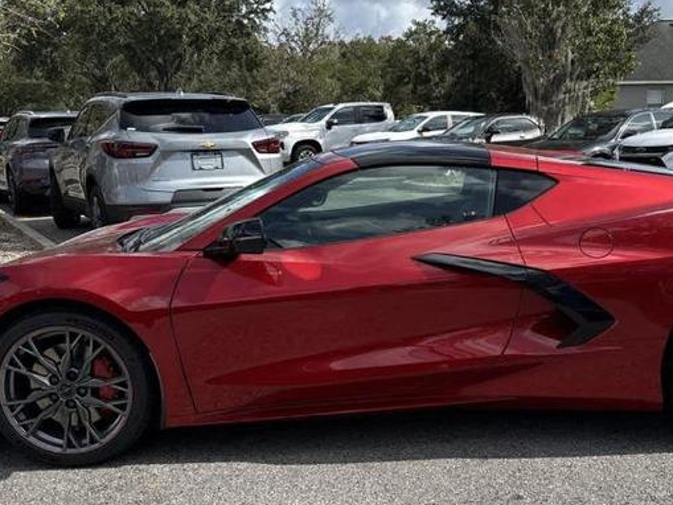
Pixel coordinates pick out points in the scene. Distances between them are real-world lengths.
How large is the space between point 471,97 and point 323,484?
37.3 m

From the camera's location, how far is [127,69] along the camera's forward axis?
1705 inches

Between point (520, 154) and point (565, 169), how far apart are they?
245mm

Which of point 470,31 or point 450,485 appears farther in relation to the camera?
point 470,31

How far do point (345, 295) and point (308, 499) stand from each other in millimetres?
864

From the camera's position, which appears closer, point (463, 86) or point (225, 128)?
point (225, 128)

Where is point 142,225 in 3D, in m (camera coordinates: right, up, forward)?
(-1.04, 0.14, 5.19)

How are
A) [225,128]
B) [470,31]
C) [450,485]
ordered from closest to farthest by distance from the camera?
1. [450,485]
2. [225,128]
3. [470,31]

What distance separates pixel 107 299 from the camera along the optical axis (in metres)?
4.09

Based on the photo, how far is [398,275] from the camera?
4.01m

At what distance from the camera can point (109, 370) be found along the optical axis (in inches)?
164

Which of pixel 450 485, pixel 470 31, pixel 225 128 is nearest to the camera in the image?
pixel 450 485

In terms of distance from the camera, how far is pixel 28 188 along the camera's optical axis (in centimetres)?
1439

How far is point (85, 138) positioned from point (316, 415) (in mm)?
7966

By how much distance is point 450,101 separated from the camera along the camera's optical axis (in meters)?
41.5

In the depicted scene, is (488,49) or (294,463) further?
(488,49)

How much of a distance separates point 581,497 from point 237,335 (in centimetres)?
158

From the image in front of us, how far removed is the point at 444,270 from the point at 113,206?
6494 mm

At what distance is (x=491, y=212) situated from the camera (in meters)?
4.17

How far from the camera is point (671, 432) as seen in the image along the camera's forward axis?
4.28 metres

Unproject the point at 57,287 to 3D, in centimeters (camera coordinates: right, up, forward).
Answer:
(-119, -15, 413)

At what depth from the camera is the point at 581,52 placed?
85.4 ft

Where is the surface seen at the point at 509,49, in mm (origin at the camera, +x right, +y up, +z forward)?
(5102, 5960, 27684)
